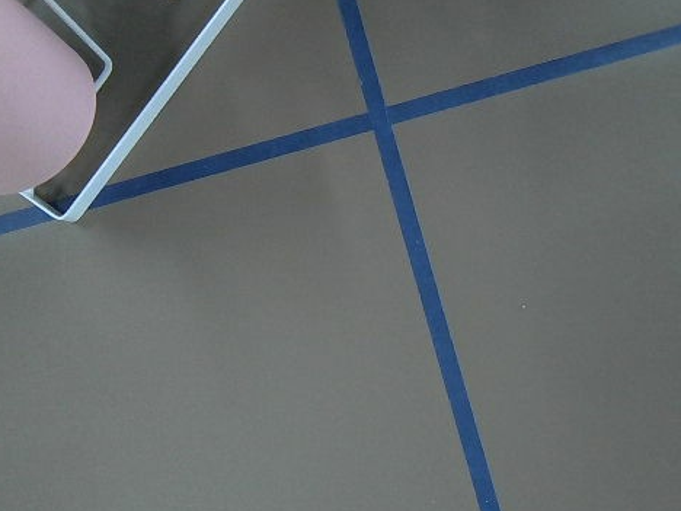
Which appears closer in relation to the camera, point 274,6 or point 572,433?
point 572,433

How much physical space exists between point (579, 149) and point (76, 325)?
282 millimetres

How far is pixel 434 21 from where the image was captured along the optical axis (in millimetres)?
360

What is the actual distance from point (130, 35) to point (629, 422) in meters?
0.334

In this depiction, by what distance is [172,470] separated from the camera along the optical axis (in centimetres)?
36.0

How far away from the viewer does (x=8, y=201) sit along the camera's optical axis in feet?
1.230

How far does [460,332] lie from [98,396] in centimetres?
19.5

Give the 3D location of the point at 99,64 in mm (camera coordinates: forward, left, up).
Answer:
(373, 129, 102)

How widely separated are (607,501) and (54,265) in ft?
1.037

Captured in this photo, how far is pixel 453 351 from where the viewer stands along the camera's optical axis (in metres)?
0.351

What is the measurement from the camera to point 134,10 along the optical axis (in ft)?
1.221

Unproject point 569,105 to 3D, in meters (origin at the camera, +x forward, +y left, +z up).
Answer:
(0.352, -0.121, 0.079)

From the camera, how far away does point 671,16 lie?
0.349 m

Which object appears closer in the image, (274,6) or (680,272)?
(680,272)

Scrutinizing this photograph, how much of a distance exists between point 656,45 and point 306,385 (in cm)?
25.7

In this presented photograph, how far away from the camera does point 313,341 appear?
0.357 m

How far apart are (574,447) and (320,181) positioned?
0.192m

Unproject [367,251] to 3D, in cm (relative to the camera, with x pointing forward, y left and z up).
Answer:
(35.7, -1.4, 0.2)

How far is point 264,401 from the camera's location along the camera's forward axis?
0.358 meters

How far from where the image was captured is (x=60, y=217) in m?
0.362
